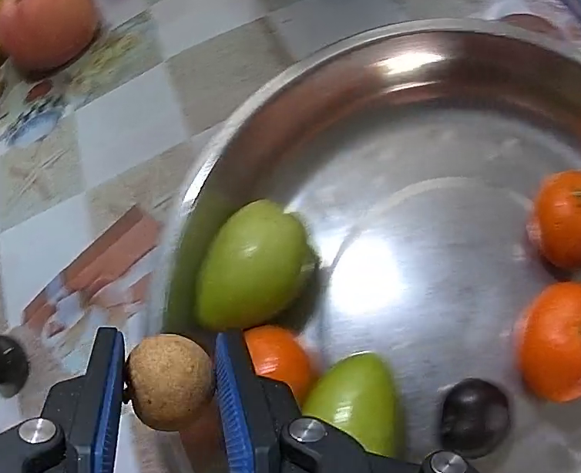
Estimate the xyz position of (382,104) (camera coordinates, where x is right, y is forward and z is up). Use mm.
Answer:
(43, 204, 57)

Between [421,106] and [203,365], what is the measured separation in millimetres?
150

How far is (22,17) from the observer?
24.2 cm

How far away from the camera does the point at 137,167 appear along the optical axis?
0.779 feet

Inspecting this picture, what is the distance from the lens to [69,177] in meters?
0.247

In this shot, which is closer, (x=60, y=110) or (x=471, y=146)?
(x=471, y=146)

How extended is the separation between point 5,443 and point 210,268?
114mm

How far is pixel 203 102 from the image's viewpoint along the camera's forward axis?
0.790ft

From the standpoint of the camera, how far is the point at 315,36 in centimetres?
24.0

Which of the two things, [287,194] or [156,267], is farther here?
[287,194]

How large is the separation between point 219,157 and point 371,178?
0.067 meters

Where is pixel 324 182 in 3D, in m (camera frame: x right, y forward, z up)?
(0.015, 0.208, 0.023)

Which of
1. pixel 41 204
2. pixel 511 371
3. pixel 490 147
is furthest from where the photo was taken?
pixel 41 204

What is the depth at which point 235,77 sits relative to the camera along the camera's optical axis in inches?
9.53

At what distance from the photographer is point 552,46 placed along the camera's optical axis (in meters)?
0.168

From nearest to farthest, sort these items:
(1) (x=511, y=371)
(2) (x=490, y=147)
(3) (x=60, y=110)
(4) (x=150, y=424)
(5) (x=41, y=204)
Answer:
(4) (x=150, y=424)
(1) (x=511, y=371)
(2) (x=490, y=147)
(5) (x=41, y=204)
(3) (x=60, y=110)

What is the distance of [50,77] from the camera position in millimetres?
287

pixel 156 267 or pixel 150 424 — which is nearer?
pixel 150 424

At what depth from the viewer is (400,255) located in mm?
192

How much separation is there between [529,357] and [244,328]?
0.106 metres

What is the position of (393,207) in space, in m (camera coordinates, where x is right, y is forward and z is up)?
(0.044, 0.199, 0.012)

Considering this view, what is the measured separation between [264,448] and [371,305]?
0.117m

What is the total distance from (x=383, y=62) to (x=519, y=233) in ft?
0.302
